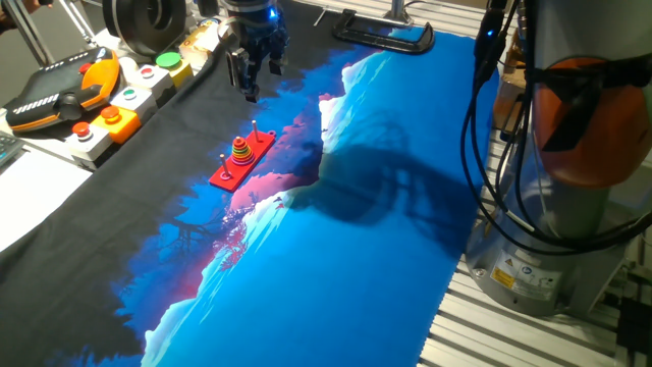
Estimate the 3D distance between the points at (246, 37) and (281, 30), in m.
0.101
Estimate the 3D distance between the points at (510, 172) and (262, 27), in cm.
44.2
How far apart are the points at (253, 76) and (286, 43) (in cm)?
11.0
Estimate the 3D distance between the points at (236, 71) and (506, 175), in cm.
45.3
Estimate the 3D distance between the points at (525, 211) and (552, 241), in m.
0.054
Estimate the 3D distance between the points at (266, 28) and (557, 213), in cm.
51.1
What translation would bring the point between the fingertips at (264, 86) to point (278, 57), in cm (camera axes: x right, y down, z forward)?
2.6, -5.0, -0.4
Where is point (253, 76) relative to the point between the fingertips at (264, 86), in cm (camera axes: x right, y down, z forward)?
-1.0, -0.2, -6.6
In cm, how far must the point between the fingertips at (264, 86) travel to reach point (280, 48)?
7.2
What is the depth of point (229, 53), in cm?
73.6
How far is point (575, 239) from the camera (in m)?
0.656
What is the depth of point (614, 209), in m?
0.665
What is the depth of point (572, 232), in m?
0.653
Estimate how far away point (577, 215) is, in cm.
65.2
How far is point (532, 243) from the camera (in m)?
0.679
